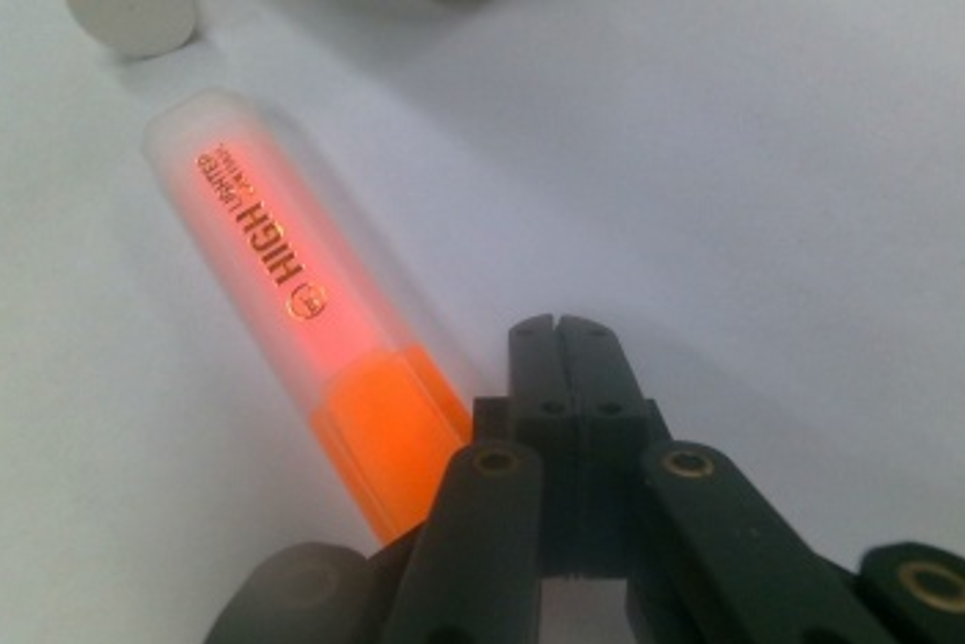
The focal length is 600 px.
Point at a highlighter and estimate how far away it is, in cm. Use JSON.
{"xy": [358, 372], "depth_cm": 11.0}
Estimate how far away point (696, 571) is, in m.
0.05
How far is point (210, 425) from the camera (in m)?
0.12
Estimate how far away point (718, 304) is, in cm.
11.8
